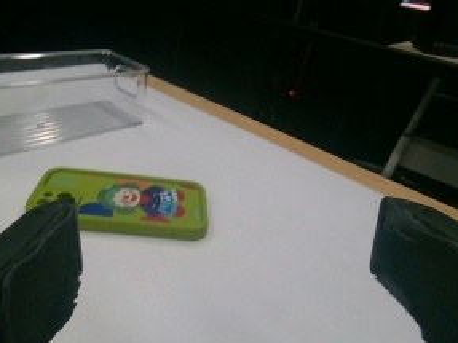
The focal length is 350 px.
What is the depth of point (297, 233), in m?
0.324
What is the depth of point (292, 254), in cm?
29.9
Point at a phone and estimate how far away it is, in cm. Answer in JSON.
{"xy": [138, 205], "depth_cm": 30.4}
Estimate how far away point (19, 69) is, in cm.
42.5
